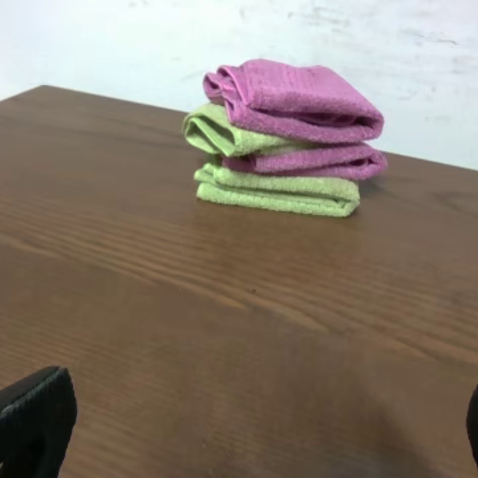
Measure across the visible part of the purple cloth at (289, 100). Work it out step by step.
Physical size ≈ 16.2 cm
Endpoints: (205, 90), (379, 111)
Size in the image = √((379 - 205)² + (111 - 90)²) = 175 px
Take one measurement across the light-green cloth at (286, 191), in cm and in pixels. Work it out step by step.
Physical size ≈ 16.2 cm
Endpoints: (195, 180), (358, 200)
Size in the image = √((358 - 195)² + (200 - 180)²) = 164 px
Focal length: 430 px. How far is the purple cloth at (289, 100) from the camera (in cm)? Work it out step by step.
Distance from the camera = focal length · physical size / size in the image = 430 · 16.2 / 175 = 39.8 cm
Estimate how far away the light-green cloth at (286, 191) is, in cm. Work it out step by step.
Distance from the camera = focal length · physical size / size in the image = 430 · 16.2 / 164 = 42.5 cm
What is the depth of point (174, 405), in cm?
25.3
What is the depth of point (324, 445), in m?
0.241
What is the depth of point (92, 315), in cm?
30.4
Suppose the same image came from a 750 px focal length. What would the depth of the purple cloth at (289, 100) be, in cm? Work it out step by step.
Distance from the camera = focal length · physical size / size in the image = 750 · 16.2 / 175 = 69.4 cm
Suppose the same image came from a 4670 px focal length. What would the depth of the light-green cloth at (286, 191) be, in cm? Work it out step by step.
Distance from the camera = focal length · physical size / size in the image = 4670 · 16.2 / 164 = 461.3 cm
